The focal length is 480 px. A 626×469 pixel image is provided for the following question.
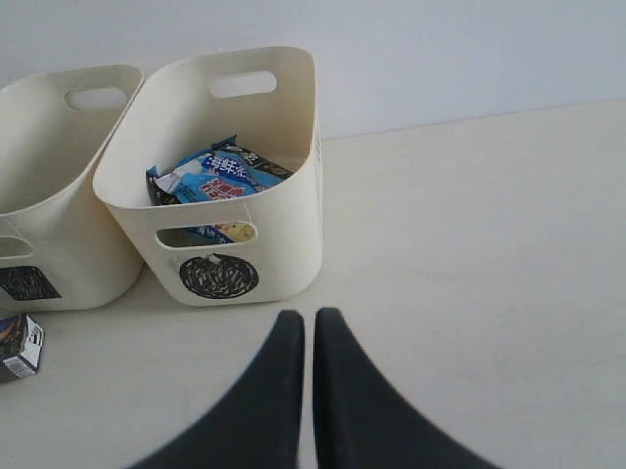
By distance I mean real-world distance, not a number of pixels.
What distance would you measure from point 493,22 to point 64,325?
0.547 meters

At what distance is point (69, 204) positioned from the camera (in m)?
0.388

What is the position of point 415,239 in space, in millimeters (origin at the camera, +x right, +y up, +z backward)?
(104, -26, -482)

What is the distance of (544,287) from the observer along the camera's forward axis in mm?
417

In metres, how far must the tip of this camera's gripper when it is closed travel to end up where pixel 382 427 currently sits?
0.052

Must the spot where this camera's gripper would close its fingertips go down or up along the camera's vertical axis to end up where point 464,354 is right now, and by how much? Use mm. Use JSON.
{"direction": "down", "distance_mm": 80}

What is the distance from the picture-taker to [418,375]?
376mm

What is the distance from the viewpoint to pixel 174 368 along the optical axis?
1.362 feet

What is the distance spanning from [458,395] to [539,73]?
40.7cm

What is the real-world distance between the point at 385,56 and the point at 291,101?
0.401 feet

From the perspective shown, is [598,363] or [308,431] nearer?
[308,431]

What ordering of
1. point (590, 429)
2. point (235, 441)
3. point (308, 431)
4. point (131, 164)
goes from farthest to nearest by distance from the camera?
point (131, 164)
point (590, 429)
point (308, 431)
point (235, 441)

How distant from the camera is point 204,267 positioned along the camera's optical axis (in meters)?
0.405

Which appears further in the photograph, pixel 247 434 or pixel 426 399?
pixel 426 399

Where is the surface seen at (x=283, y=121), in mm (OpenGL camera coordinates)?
(-34, 109, -570)

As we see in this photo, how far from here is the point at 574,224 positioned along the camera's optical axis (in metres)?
0.464

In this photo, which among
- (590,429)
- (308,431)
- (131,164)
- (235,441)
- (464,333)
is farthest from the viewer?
(131,164)

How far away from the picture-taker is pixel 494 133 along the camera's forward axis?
589mm

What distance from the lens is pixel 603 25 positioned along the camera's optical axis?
1.768 feet

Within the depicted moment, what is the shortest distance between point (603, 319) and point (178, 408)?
34.6cm

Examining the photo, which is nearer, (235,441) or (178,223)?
(235,441)

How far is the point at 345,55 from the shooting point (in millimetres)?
558

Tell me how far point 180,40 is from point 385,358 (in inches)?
15.90

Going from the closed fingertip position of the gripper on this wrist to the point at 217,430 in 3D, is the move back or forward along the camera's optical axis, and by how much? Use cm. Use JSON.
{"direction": "back", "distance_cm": 5.3}

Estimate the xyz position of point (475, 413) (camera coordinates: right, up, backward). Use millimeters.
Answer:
(118, -144, -348)

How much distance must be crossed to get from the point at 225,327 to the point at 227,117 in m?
0.255

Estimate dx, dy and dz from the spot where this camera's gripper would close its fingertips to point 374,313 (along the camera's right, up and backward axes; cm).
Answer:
(5.6, -5.6, -30.5)
